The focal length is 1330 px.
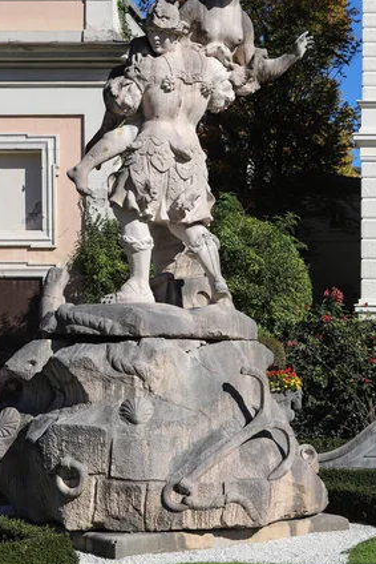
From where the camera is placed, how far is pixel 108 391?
385 inches

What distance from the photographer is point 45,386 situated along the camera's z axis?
10.5 m

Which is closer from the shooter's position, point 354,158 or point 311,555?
point 311,555

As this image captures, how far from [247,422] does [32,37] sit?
53.0 feet

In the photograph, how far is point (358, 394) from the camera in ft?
63.0

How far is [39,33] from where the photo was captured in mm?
24840

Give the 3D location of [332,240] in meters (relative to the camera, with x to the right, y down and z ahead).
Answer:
(3.41, -0.98, 31.29)

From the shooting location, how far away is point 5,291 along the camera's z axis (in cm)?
2505

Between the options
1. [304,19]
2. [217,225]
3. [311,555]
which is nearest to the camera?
[311,555]

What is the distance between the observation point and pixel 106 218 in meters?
24.5

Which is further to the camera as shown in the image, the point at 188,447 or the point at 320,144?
the point at 320,144

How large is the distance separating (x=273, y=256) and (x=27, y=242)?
15.6 ft

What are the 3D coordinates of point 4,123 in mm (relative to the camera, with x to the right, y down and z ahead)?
(-3476, -3010, 25185)

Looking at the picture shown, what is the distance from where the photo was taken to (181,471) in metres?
9.45

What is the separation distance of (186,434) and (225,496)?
0.53 metres

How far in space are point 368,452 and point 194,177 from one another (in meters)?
4.84

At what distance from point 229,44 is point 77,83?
14198 millimetres

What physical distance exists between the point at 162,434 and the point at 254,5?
21.1 m

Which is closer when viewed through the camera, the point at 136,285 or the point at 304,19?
the point at 136,285

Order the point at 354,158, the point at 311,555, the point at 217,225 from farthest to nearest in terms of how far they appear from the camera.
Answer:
the point at 354,158
the point at 217,225
the point at 311,555

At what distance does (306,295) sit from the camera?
24.0m

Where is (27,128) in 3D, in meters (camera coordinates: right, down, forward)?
(-3.05, -2.91, 25.19)

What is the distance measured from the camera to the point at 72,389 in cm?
999
